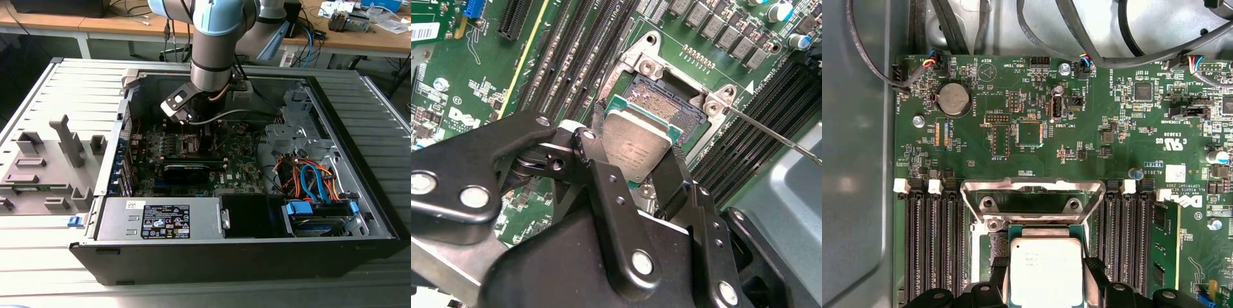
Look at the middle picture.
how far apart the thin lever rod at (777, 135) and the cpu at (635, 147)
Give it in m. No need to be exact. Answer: Around 0.07 meters.
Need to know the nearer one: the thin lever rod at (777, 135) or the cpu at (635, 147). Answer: The thin lever rod, by the look of it.
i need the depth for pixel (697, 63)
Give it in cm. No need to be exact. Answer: The depth is 14 centimeters.
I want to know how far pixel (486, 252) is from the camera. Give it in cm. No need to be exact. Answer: That's 6 centimeters.
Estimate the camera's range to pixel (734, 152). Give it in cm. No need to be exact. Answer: Its depth is about 17 centimeters.
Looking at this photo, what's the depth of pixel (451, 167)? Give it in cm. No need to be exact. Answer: Depth: 6 centimeters.
